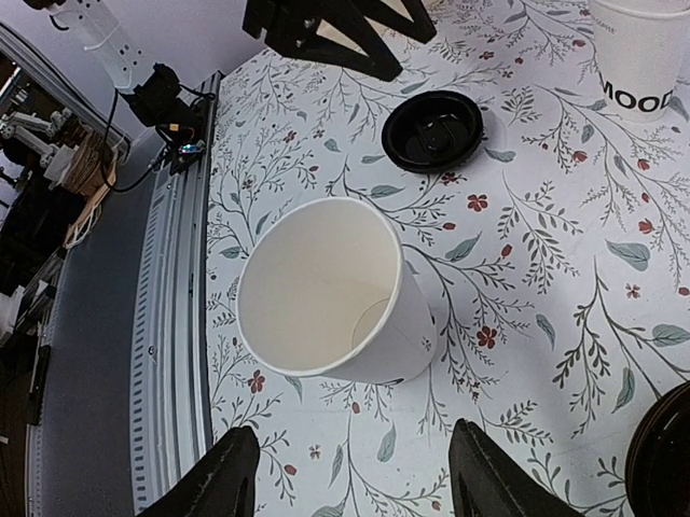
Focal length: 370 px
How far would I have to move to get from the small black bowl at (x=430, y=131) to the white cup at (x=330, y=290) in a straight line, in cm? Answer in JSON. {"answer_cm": 18.1}
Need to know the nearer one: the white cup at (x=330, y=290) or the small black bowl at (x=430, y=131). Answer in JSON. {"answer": "white cup"}
